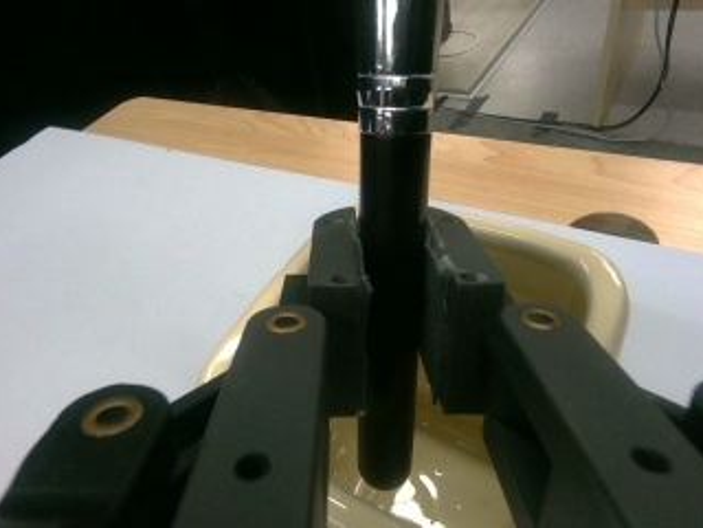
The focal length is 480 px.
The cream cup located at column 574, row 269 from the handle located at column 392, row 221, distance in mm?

50

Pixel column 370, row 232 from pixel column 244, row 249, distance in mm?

225

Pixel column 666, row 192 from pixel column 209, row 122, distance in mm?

404

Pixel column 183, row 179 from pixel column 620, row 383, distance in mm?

375

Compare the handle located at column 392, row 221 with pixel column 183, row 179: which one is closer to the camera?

handle located at column 392, row 221

